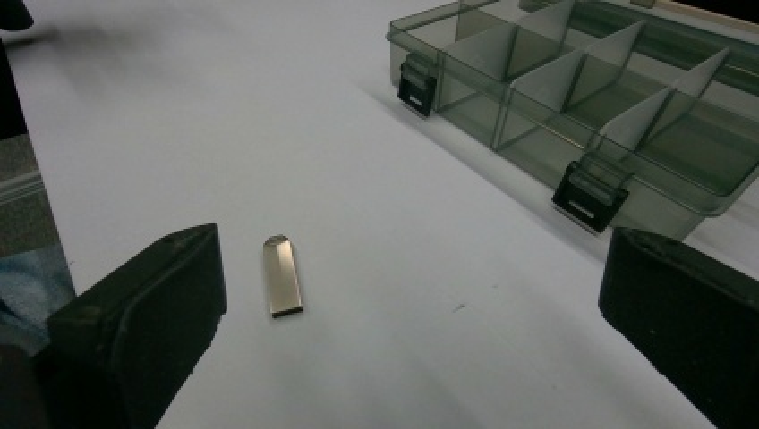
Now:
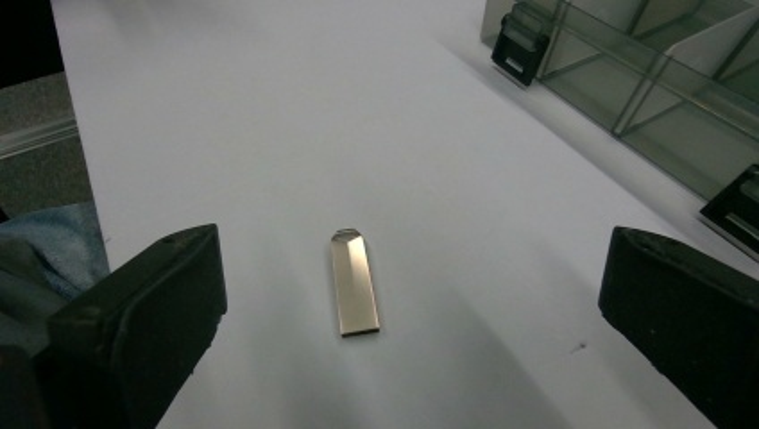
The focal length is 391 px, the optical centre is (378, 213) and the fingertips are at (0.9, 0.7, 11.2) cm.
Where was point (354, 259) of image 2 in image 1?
[282, 258]
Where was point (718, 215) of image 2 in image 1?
[564, 202]
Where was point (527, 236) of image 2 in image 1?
[422, 230]
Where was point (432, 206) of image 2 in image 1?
[347, 214]
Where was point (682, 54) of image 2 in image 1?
[524, 86]
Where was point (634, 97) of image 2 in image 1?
[499, 120]
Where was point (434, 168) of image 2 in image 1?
[350, 185]
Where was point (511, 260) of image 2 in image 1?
[409, 248]
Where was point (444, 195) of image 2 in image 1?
[358, 205]
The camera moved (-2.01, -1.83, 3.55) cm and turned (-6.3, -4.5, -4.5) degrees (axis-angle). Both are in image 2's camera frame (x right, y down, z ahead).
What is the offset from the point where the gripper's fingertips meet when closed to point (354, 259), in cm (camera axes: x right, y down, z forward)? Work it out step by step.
Match in image 1: (282, 258)
Lens distortion: small
Corrected for the turn = (282, 258) rotated by (6.3, 4.5, 4.5) degrees = (313, 208)
Disparity in y = 208 - 259 = -51 px
Pixels from centre = 208 - 213 = -5 px
Depth = (focal length * move down - pixels from centre * move ahead) / disparity = (391 * (-1.83) - (-5) * 3.55) / (-51) = (-715.53 - (-17.75)) / (-51) = -697.78 / (-51) = 13.7 cm
Right of the camera = (x - centre x) * depth / focal length = (354 - 378) * 13.7 / 391 = -0.8 cm
Down from the camera = (y - centre y) * depth / focal length = (259 - 213) * 13.7 / 391 = 1.6 cm
Offset = (right, down, depth) - fingertips = (-0.8, 1.6, 13.7) - (0.9, 0.7, 11.2) = (-1.7, 0.9, 2.5) cm
Would the fingertips close on that exact spot? no
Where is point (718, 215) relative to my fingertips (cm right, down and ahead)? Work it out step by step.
Match in image 1: (564, 202)
Lens distortion: small
Corrected for the turn = (564, 202) rotated by (6.3, 4.5, 4.5) degrees = (607, 174)
Disparity in x = 607 - 718 = -111 px
Pixels from centre = 607 - 378 = 229 px
Depth = (focal length * move right - pixels from centre * move ahead) / disparity = (391 * (-2.01) - 229 * 3.55) / (-111) = (-785.91 - 812.95) / (-111) = -1598.86 / (-111) = 14.4 cm
Right of the camera: about 12.7 cm
Down from the camera: about 0.1 cm
Offset = (right, down, depth) - fingertips = (12.7, 0.1, 14.4) - (0.9, 0.7, 11.2) = (11.8, -0.6, 3.2) cm
Would the fingertips close on that exact spot? no
